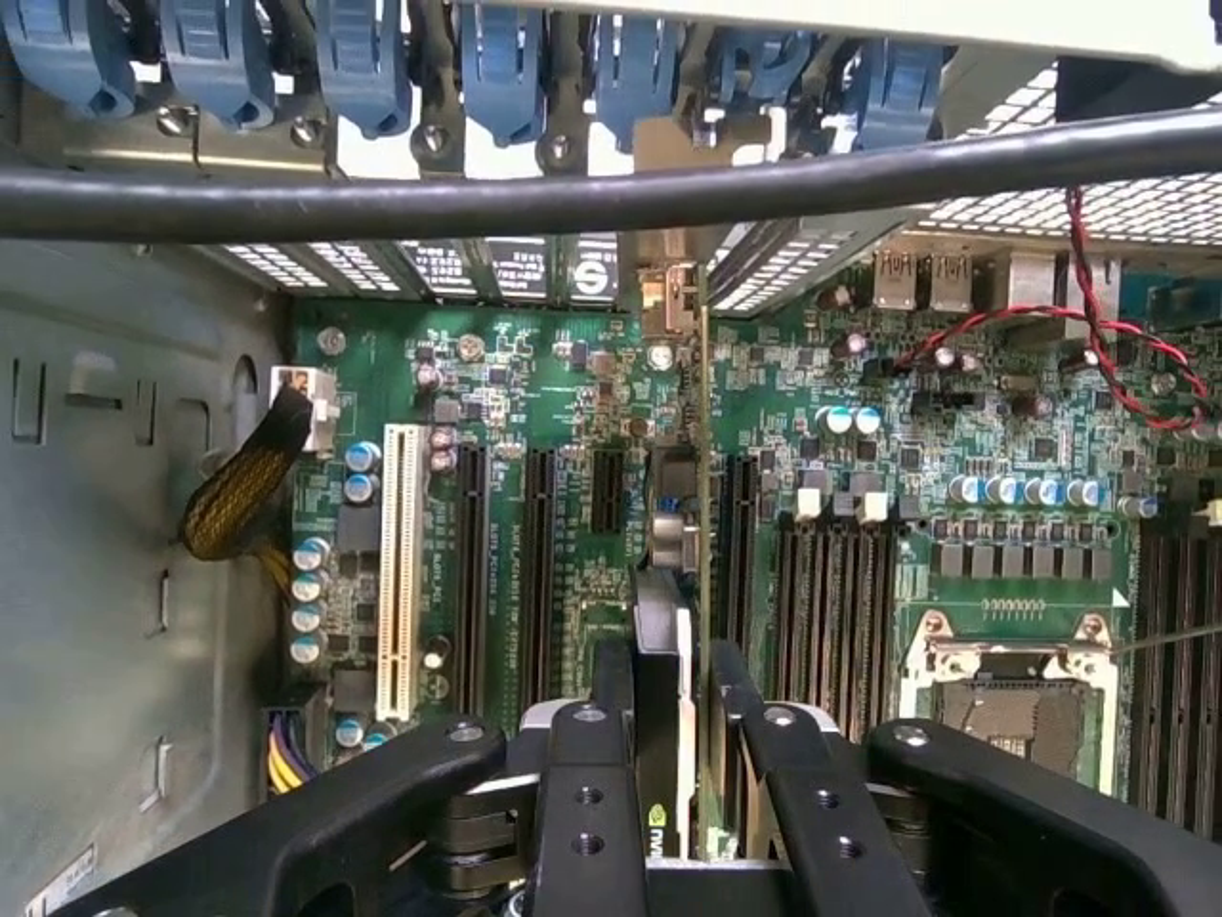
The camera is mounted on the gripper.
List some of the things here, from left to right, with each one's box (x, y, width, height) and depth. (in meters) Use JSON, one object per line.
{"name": "blue plastic clip", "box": [0, 0, 136, 118], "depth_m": 0.104}
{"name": "blue plastic clip", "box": [160, 0, 115, 130], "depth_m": 0.104}
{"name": "cylindrical capacitor", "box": [290, 569, 38, 35], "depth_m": 0.221}
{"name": "cylindrical capacitor", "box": [290, 602, 33, 32], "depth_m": 0.221}
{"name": "cylindrical capacitor", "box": [292, 537, 38, 34], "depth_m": 0.222}
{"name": "blue plastic clip", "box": [317, 0, 95, 139], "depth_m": 0.107}
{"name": "cylindrical capacitor", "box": [344, 441, 38, 33], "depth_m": 0.224}
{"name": "cylindrical capacitor", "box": [344, 474, 36, 30], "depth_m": 0.224}
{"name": "white PCI slot", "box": [376, 424, 52, 296], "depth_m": 0.219}
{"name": "black memory slot", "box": [454, 443, 35, 271], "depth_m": 0.226}
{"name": "blue plastic clip", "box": [460, 4, 84, 143], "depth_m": 0.107}
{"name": "black memory slot", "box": [519, 449, 39, 264], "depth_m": 0.228}
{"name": "blue plastic clip", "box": [594, 15, 86, 138], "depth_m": 0.110}
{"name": "blue plastic clip", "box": [716, 29, 99, 80], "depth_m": 0.114}
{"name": "cylindrical capacitor", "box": [815, 405, 38, 31], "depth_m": 0.232}
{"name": "blue plastic clip", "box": [850, 40, 93, 111], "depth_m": 0.112}
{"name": "cylindrical capacitor", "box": [949, 476, 32, 28], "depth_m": 0.235}
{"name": "cylindrical capacitor", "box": [985, 476, 33, 30], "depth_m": 0.236}
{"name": "cylindrical capacitor", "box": [1065, 480, 37, 28], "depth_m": 0.240}

